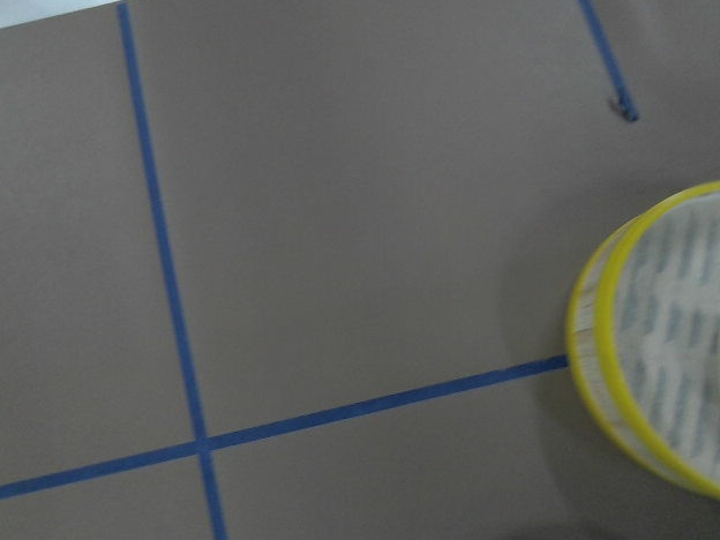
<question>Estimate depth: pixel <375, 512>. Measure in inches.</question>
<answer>15 inches</answer>
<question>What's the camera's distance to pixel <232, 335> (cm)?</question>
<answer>42 centimetres</answer>
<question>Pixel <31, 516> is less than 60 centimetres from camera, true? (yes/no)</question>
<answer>yes</answer>
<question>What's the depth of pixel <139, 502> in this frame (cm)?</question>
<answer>40 centimetres</answer>
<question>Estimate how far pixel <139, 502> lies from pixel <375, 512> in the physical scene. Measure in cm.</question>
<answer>18 centimetres</answer>
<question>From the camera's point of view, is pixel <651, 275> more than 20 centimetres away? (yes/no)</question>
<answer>yes</answer>
